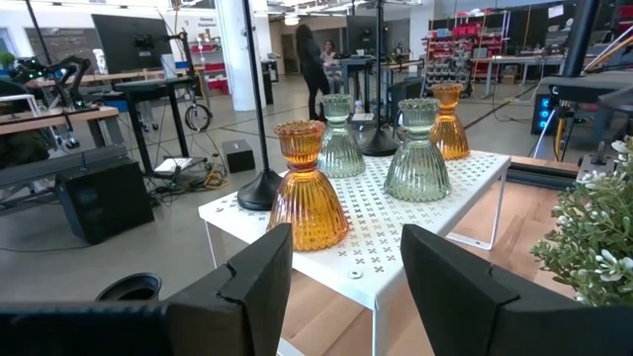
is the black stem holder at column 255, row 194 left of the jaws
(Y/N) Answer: Y
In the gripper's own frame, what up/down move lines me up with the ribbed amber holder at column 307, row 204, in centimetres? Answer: Move 4.8 cm down.
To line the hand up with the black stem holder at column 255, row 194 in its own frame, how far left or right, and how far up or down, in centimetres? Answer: It's 7.6 cm left and 7.0 cm down in the gripper's frame.
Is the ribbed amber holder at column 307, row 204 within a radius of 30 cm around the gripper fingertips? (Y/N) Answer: Y
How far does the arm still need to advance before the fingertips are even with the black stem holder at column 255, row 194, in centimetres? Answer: Roughly 20.7 cm ahead of the tips.
